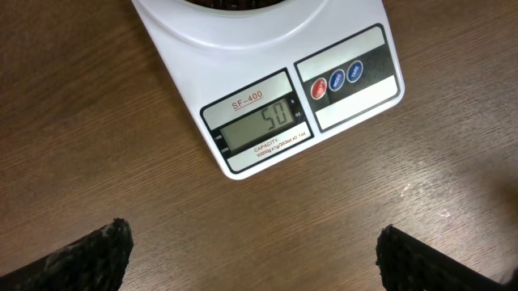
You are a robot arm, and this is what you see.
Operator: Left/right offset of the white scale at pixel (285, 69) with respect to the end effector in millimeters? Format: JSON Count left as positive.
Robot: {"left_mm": -18}
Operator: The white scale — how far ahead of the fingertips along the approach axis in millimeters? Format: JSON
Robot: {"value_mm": 115}
